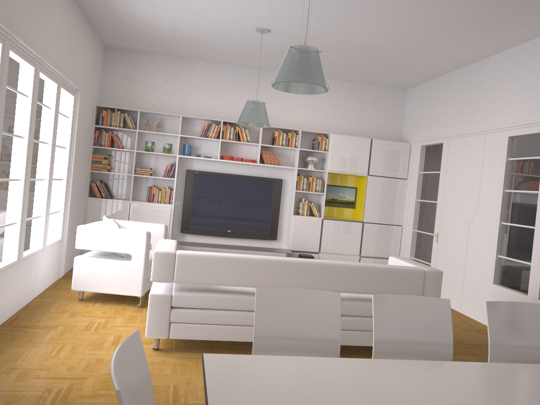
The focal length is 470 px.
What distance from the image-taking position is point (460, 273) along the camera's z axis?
6506 mm

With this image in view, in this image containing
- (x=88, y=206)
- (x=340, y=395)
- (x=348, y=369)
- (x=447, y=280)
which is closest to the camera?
(x=340, y=395)

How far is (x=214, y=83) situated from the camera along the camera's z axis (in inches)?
317

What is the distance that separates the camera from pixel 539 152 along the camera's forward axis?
5308 millimetres

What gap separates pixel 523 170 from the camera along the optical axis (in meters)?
5.53

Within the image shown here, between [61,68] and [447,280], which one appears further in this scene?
[447,280]

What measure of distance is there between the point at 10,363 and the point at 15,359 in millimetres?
62

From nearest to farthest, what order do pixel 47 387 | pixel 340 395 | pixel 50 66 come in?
pixel 340 395, pixel 47 387, pixel 50 66

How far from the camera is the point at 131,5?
570 centimetres

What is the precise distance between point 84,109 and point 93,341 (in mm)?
3790

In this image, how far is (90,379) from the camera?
327 cm

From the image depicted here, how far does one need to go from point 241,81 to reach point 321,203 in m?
2.55

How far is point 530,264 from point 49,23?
579 centimetres

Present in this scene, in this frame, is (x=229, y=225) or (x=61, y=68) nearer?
(x=61, y=68)

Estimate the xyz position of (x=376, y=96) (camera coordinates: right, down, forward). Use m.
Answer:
(1.95, -1.76, 8.56)

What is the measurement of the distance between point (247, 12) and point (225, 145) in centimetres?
285

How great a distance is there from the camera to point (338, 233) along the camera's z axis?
811cm

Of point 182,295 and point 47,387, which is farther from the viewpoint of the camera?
point 182,295

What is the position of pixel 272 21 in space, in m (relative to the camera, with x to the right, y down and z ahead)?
(0.04, -2.11, 5.77)

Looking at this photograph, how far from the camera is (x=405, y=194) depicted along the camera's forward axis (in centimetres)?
831

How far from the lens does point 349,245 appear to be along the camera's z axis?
8.15 meters

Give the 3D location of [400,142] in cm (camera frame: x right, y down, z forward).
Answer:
(231, -90, 828)

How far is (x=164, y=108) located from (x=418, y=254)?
5.07m
